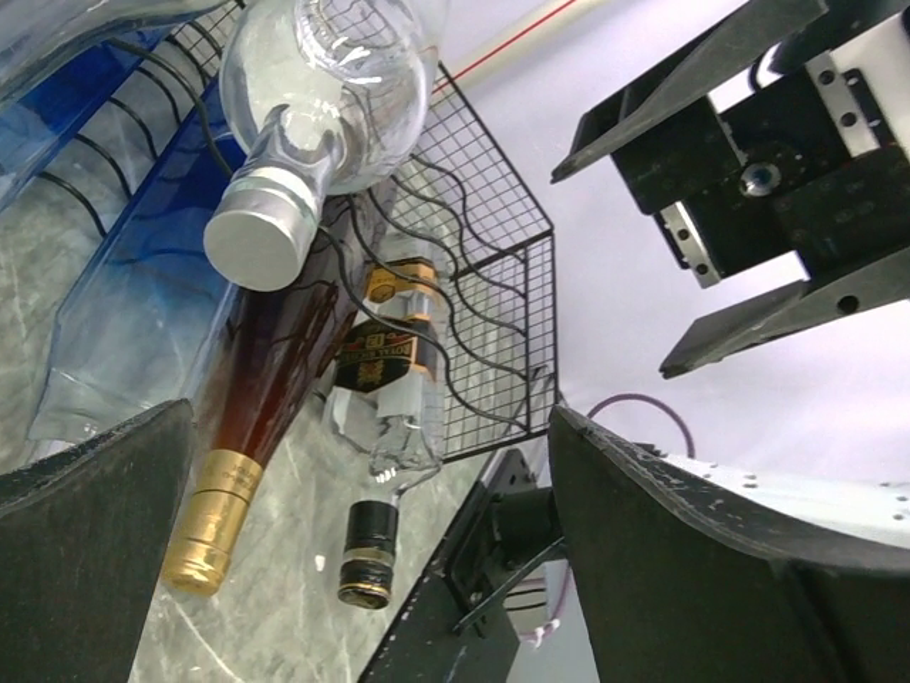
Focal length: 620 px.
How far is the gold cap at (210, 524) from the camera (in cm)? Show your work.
Physical size: about 6.4 cm
Edges: (185, 589), (239, 455)
Apparent size = sqrt((239 - 185)^2 + (589 - 455)^2) = 144 px
Distance = focal length * physical size / apparent size = 620 * 6.4 / 144 = 27.6 cm
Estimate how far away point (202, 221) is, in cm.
29.2
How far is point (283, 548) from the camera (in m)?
0.366
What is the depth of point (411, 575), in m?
0.454
